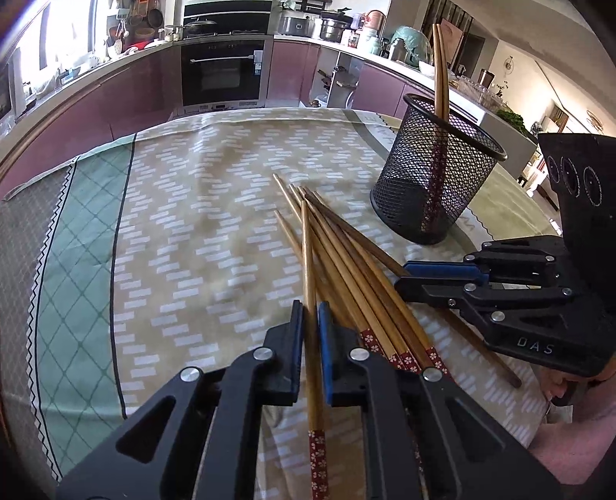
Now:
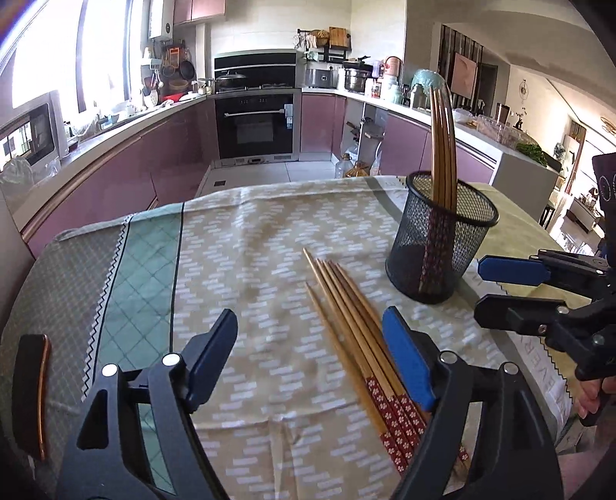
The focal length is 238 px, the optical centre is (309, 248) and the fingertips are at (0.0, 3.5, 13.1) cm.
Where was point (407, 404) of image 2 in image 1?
[412, 365]
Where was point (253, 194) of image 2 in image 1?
[215, 118]
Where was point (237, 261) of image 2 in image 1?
[192, 189]
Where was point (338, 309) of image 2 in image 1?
[319, 243]
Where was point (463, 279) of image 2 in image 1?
[456, 224]
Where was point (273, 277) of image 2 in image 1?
[236, 205]
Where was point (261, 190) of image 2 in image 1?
[225, 115]
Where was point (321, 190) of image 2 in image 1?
[294, 117]
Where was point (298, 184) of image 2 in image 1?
[268, 110]
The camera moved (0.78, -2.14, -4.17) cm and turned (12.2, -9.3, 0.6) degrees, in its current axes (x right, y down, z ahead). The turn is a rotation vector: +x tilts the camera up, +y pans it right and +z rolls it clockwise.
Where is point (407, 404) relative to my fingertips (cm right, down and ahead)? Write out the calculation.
In image 1: (412, 365)
Lens distortion: too large to triangulate
Depth ~ 12.7 cm
Right of the camera ~ 6.8 cm
Down from the camera ~ 10.8 cm
From the fingertips = (right, down, depth) - fingertips = (6.8, 10.8, 12.7) - (0.0, 3.5, 13.1) = (6.8, 7.3, -0.4) cm
Would the fingertips close on that exact spot? no
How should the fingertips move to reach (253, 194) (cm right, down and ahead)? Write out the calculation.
In image 1: (215, 118)
Lens distortion: too large to triangulate
Depth ~ 30.7 cm
Right of the camera ~ -7.6 cm
Down from the camera ~ -7.3 cm
From the fingertips = (right, down, depth) - fingertips = (-7.6, -7.3, 30.7) - (0.0, 3.5, 13.1) = (-7.6, -10.8, 17.6) cm
Would the fingertips close on that exact spot? no
